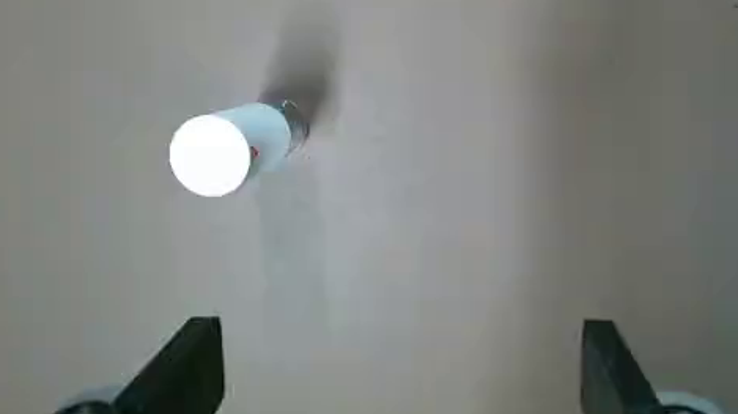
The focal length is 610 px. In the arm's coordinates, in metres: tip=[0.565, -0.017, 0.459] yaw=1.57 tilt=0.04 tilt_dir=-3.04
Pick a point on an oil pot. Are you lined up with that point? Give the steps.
Oil pot: pixel (225, 148)
Where the gripper would land: (440, 141)
Offset right in the picture ≈ -0.152 m
Offset up in the picture ≈ 0.013 m
Picture right, in the arm's axes = (cos(yaw), sin(yaw)) = (cos(1.57), sin(1.57)) = (0.001, 1.000)
Picture up, in the arm's axes = (-sin(yaw), cos(yaw)) = (-1.000, 0.001)
Move = offset right × picture right + offset up × picture up = -0.152 × (0.001, 1.000) + 0.013 × (-1.000, 0.001) = (-0.013, -0.152) m
New position = tip + move = (0.565, -0.017) + (-0.013, -0.152) = (0.552, -0.169) m
Length of the move = √((-0.013)² + (-0.152)²) = 0.153 m
Lined up (within 0.02 m)? 0.153 ≥ 0.02, so no
